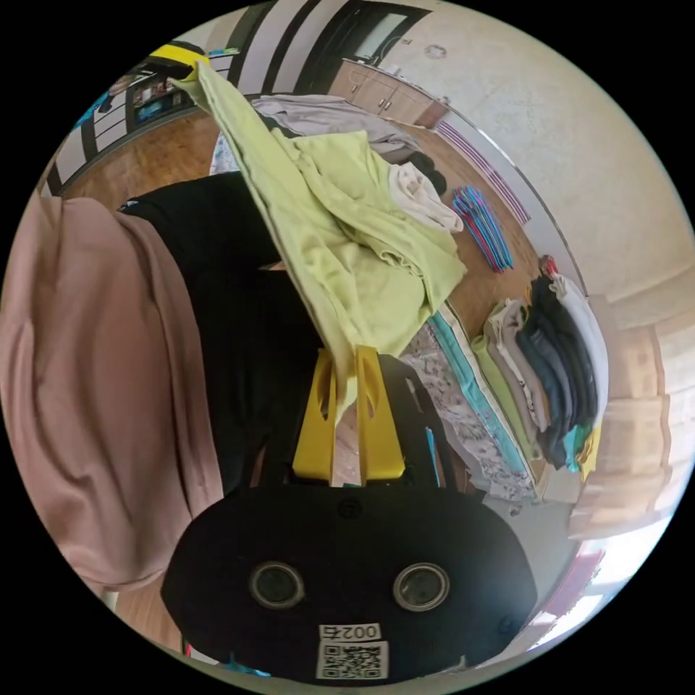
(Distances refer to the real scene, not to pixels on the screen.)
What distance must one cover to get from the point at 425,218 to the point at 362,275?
1.337 feet

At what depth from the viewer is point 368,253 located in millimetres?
315

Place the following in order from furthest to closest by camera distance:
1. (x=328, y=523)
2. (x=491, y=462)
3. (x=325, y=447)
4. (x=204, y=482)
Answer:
(x=491, y=462)
(x=204, y=482)
(x=325, y=447)
(x=328, y=523)

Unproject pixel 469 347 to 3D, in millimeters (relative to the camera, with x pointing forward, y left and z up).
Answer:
(506, -334, 6)

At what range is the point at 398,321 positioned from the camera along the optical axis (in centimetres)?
31.8

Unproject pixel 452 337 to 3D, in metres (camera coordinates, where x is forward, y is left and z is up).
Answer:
(0.493, -0.270, 0.032)

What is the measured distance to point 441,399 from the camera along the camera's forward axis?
683mm

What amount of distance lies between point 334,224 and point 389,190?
1.069ft

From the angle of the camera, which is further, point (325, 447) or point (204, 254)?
point (204, 254)

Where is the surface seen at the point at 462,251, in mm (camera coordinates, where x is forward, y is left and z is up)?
(601, -400, 347)

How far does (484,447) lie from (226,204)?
1.09 m

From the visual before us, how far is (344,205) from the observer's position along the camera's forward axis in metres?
0.36

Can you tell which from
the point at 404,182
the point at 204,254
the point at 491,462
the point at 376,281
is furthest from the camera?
the point at 491,462

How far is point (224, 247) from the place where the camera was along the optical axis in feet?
0.73

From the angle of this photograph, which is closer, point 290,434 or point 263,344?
point 290,434

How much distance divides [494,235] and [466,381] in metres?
0.57

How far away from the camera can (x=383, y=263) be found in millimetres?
311

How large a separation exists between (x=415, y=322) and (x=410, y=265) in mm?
115

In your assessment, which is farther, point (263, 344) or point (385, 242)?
point (385, 242)

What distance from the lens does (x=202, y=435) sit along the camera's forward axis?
0.14 m

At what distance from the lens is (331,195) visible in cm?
35.4

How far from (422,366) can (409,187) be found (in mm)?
581

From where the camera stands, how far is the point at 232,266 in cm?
22.8
